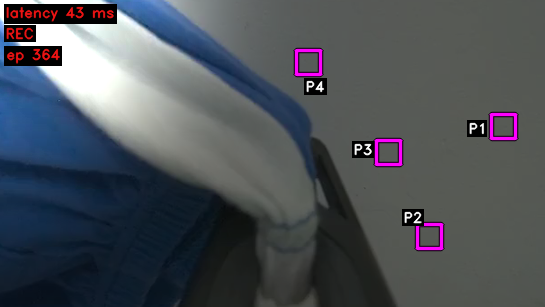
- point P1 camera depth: 220mm
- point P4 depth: 237mm
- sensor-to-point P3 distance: 236mm
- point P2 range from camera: 240mm
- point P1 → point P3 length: 59mm
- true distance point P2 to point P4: 112mm
